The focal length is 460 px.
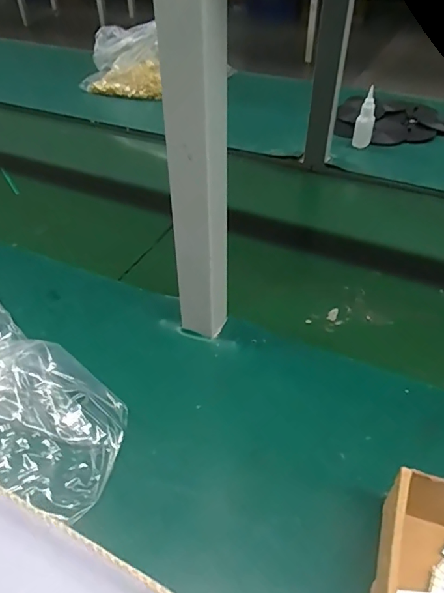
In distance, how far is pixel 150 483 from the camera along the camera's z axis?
0.389 metres

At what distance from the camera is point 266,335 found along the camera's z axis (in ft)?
1.669

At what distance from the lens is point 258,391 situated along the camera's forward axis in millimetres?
455

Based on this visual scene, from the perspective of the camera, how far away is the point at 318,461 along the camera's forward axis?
0.402 metres

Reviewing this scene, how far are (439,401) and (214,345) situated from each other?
229 millimetres

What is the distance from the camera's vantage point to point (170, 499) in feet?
1.255

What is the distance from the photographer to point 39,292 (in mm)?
561

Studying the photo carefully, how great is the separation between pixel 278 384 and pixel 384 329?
0.505ft

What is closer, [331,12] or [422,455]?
[422,455]

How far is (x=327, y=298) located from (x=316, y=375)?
128 millimetres

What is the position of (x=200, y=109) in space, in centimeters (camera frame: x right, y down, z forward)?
(-1.6, -13.7, 33.8)

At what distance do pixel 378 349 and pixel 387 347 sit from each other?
0.034ft

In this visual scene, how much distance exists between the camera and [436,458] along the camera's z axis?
40.1 centimetres

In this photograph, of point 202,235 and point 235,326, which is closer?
point 202,235

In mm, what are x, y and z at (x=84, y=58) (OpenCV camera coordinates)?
(-385, -664, 1289)

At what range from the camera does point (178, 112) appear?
13.53 inches

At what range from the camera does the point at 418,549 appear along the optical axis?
0.341 meters

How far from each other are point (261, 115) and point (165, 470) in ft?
3.376

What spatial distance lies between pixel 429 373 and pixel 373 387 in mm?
66

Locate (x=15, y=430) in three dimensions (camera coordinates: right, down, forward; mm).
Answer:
(-189, 123, 422)

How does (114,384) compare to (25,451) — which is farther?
(114,384)

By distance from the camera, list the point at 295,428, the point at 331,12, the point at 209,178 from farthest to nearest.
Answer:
the point at 331,12 → the point at 295,428 → the point at 209,178

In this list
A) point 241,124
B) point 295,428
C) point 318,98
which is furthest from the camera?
point 241,124
